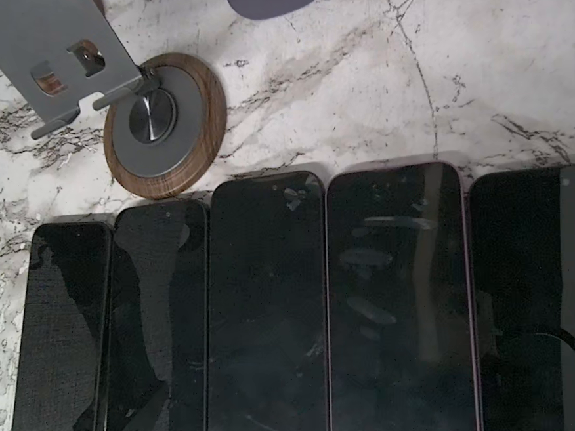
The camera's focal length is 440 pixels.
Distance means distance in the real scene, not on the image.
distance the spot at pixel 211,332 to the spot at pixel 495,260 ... 15.5 centimetres
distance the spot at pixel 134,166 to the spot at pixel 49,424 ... 16.4 centimetres
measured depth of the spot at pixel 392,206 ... 22.5 centimetres
